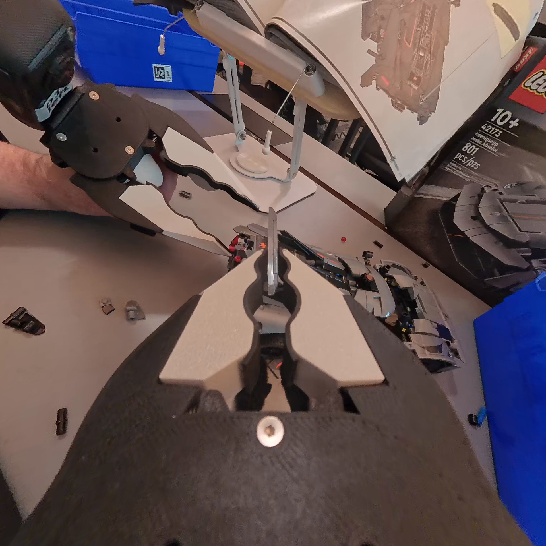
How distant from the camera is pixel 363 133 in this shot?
1.153m

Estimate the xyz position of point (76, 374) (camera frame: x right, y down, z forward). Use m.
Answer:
(-0.155, 0.080, 0.181)

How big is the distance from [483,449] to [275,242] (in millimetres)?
298

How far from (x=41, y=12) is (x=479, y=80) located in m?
0.364

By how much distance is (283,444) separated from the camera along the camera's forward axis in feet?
0.156

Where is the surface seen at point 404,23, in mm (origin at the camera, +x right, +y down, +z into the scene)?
(126, -239, 219)

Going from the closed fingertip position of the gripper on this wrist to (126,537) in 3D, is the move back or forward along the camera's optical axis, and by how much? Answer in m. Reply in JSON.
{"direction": "back", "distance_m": 0.116}

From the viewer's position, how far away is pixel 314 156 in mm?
540

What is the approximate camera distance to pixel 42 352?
0.183 metres

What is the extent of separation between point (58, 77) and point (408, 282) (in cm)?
33.9

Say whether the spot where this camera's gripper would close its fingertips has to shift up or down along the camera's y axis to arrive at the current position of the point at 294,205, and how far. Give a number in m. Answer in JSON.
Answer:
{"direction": "up", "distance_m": 0.104}

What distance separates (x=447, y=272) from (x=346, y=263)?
0.276 meters

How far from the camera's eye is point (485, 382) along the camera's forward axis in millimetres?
274

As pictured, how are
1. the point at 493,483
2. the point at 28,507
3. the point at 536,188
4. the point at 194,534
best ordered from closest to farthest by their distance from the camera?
1. the point at 194,534
2. the point at 28,507
3. the point at 493,483
4. the point at 536,188

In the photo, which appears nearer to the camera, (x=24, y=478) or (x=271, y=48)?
(x=24, y=478)

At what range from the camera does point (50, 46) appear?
105 millimetres

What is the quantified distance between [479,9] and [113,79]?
0.604 m

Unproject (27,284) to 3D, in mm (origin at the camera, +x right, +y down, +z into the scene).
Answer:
(-226, 11, 210)

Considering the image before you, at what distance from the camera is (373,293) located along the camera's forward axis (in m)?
0.220

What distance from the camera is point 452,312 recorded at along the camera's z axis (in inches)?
13.39

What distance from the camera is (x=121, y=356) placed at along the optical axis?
0.644ft

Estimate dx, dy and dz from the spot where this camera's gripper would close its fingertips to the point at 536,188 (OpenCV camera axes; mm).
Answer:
(324, -89, 129)

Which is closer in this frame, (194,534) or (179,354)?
(194,534)

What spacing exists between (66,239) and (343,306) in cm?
30.0

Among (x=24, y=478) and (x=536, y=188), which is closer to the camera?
(x=24, y=478)

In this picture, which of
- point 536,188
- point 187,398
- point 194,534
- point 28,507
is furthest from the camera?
point 536,188

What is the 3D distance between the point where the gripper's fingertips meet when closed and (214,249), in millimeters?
85
